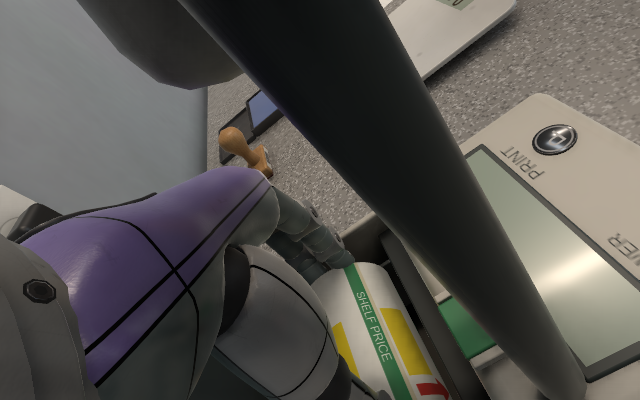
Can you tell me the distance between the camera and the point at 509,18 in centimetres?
37.0

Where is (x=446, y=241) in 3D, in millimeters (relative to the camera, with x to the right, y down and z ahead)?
(17, 6, 50)

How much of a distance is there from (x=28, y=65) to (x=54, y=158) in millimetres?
141

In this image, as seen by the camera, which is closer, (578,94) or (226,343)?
(226,343)

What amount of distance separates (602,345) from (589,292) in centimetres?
1.8

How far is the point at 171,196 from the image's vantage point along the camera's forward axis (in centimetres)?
9.4

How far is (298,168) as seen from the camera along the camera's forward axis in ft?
1.462

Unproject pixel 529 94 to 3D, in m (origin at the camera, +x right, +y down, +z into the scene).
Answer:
(0.172, -0.087, 0.302)

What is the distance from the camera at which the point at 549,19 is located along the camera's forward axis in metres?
0.336

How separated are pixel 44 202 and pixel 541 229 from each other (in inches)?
14.98

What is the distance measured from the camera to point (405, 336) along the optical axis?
17.2cm

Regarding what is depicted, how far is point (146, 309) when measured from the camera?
0.200 ft

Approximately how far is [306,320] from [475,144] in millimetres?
146

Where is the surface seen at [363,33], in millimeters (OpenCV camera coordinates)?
(4, -14, 31)

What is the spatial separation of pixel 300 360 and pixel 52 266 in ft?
0.195

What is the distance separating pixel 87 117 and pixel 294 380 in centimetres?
47.8

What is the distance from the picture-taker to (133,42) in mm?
46

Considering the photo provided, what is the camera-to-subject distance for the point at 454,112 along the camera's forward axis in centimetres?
34.1

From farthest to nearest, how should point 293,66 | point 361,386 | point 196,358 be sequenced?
point 361,386 > point 196,358 > point 293,66

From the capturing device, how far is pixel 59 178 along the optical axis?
35.8 cm

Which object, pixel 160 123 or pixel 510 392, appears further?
pixel 160 123

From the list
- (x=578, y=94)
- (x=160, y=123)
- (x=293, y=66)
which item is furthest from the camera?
(x=160, y=123)

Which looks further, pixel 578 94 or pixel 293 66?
pixel 578 94
